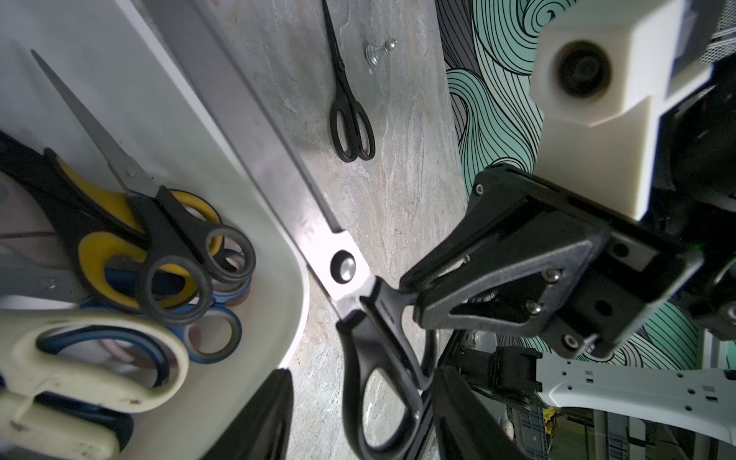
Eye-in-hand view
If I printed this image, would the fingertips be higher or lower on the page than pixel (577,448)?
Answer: higher
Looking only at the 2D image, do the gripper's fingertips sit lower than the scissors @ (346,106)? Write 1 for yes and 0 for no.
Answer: 1
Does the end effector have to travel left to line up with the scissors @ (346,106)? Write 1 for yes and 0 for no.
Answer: 1
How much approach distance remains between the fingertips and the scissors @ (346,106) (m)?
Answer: 0.267
